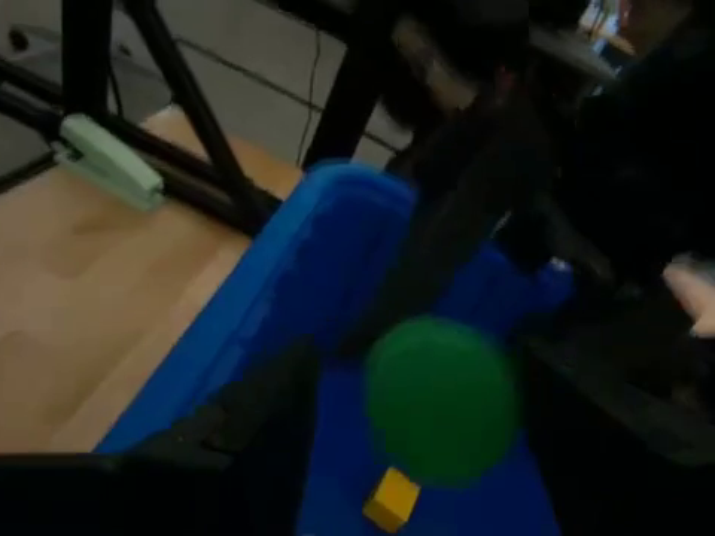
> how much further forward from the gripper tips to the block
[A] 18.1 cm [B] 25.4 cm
[A]
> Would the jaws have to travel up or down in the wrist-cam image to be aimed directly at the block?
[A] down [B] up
[A]
